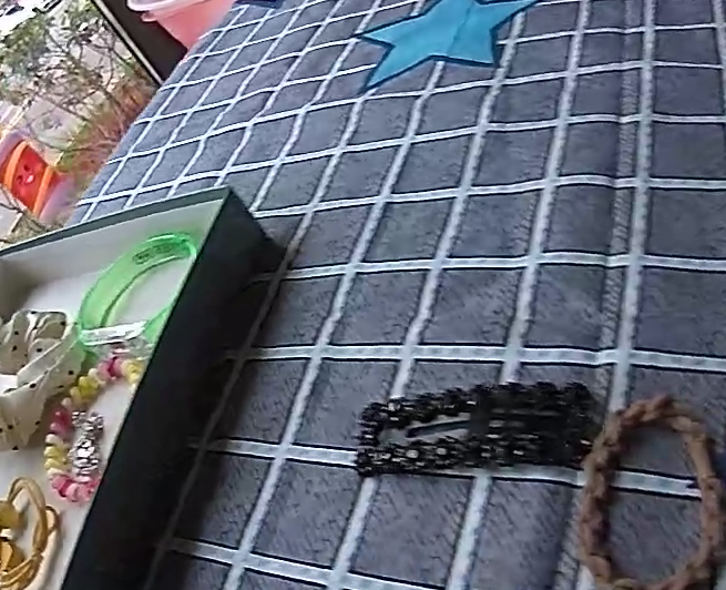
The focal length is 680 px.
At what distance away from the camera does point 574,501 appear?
0.189 meters

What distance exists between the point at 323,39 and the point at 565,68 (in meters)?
0.206

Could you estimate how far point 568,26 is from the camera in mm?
361

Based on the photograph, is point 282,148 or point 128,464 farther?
point 282,148

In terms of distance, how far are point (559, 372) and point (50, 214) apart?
1.143 m

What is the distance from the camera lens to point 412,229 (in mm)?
298

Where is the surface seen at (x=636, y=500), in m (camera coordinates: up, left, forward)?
(-0.057, -0.080, 0.180)

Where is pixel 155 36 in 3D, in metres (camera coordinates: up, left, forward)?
(0.566, 0.434, 1.339)

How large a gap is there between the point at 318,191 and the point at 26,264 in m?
0.207

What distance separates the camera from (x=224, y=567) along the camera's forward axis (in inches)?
8.85

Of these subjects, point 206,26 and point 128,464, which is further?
point 206,26

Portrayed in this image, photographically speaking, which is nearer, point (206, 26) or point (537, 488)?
point (537, 488)

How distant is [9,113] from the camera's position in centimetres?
108.0

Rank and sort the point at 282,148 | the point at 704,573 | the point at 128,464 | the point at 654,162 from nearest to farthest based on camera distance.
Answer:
the point at 704,573, the point at 128,464, the point at 654,162, the point at 282,148

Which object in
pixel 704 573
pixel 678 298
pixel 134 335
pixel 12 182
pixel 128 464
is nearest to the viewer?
pixel 704 573

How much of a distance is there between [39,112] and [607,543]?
4.089 ft

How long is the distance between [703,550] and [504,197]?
0.172m

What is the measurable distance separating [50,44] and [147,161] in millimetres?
922

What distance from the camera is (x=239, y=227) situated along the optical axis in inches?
12.53

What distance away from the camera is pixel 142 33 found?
1.331m

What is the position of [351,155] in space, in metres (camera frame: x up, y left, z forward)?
(0.074, 0.006, 0.355)

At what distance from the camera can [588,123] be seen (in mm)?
296

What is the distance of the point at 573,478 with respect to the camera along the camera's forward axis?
0.636ft
